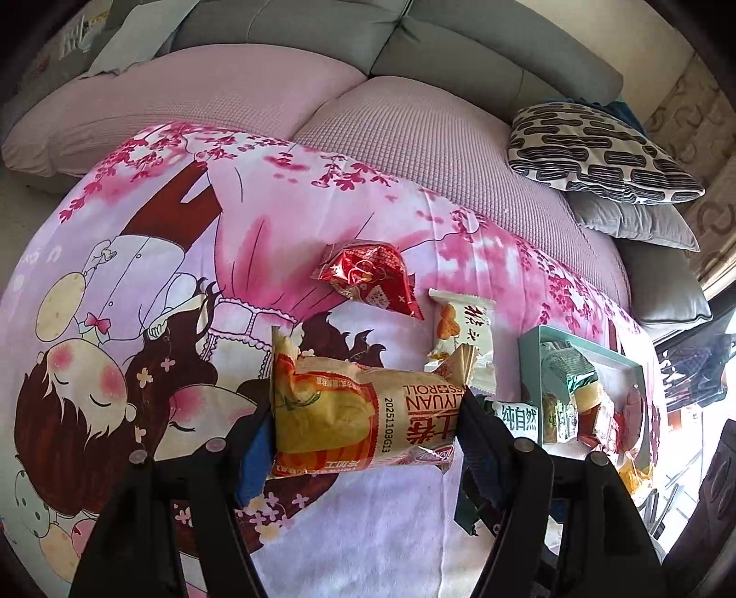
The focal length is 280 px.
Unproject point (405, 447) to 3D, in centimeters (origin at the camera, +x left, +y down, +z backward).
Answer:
(-1.4, 4.8, -9.5)

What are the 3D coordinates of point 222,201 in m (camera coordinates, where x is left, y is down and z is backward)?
(0.130, -0.104, -0.216)

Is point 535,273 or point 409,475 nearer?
point 409,475

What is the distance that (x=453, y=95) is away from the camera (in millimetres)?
575

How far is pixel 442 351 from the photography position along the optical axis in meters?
0.209

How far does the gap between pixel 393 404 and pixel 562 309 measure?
1.033ft

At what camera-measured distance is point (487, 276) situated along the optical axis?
27.7 centimetres

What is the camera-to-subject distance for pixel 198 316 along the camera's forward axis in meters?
0.175

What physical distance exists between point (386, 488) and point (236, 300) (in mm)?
169

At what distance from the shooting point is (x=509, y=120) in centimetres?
60.9

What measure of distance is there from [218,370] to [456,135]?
500mm

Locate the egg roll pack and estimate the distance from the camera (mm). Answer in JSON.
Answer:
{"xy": [364, 414], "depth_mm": 92}

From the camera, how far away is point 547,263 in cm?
32.5

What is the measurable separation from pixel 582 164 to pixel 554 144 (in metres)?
0.063

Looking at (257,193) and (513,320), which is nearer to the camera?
(257,193)

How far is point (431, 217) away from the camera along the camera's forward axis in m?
0.289

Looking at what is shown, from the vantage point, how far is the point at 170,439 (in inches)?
5.53

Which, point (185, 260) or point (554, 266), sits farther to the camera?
point (554, 266)
